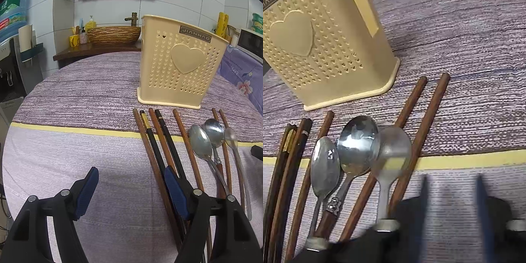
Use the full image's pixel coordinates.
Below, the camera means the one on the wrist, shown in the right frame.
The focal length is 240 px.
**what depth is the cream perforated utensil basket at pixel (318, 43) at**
20.9 cm

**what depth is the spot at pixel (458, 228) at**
12.7 cm

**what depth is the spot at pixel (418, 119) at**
19.8 cm

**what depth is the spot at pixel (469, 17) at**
28.0 cm

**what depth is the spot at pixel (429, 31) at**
29.6 cm

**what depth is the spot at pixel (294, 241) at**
17.3 cm

